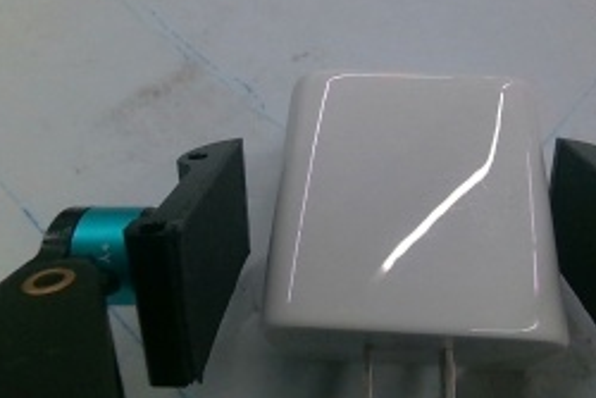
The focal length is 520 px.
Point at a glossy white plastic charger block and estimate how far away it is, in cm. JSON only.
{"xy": [413, 253], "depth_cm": 7.7}
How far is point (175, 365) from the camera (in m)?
0.070
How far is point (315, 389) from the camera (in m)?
0.095
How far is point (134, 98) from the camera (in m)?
0.128
